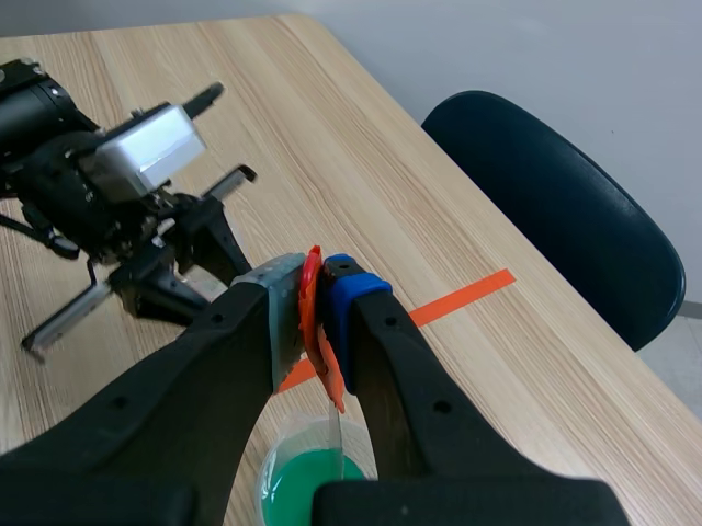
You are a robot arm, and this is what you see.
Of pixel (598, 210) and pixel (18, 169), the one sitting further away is pixel (598, 210).
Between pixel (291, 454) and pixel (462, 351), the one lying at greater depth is pixel (462, 351).
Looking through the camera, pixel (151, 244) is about 26.2 centimetres away.
